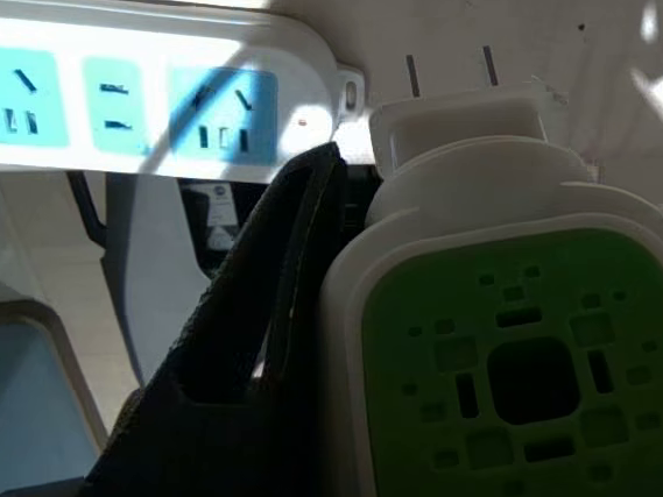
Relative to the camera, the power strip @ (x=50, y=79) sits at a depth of 10 inches.
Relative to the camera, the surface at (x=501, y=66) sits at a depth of 10 inches.
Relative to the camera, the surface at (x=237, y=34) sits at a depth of 10 inches.
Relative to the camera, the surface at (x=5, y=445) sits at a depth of 49 inches.
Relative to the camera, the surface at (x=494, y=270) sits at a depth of 3 inches.
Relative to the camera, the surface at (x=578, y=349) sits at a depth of 3 inches.
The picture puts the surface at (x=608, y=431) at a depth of 3 inches.
